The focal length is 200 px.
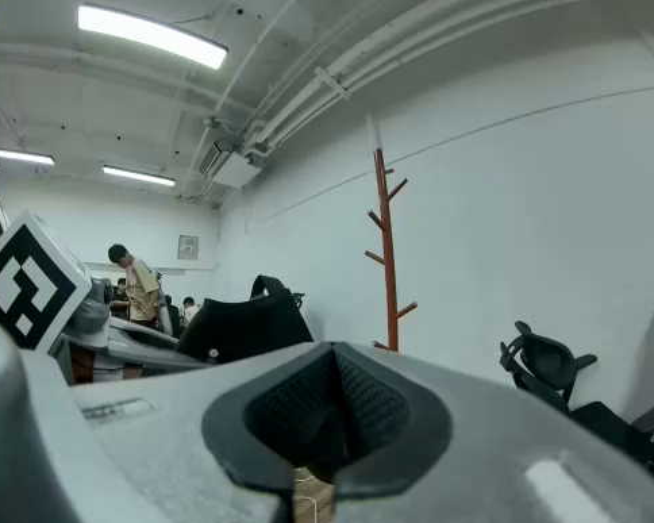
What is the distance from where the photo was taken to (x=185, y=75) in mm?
1533

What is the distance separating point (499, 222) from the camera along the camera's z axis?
0.964 meters

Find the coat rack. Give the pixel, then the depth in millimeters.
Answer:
[387,246], 638 millimeters

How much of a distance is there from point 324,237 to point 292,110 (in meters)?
1.281

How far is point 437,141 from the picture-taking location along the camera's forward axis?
48.06 inches

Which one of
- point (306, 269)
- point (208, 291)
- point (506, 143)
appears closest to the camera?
point (506, 143)

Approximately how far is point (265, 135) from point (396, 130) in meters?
1.397

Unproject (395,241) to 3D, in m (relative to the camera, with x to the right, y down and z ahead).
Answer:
(0.512, -0.147, 1.476)

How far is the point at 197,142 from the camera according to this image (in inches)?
109.04

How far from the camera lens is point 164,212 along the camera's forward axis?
3.891 m

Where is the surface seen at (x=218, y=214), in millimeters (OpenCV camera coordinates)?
(-2800, -1163, 4793)

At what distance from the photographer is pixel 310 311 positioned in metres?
2.126

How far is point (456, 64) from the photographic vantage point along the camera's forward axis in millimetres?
1027

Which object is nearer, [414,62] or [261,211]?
[414,62]

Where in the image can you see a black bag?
(243, 326)

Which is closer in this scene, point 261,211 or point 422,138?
point 422,138

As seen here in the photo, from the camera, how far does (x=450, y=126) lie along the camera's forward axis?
1.138 meters

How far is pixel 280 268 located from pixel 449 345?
202.5 centimetres

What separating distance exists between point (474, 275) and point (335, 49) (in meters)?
2.382
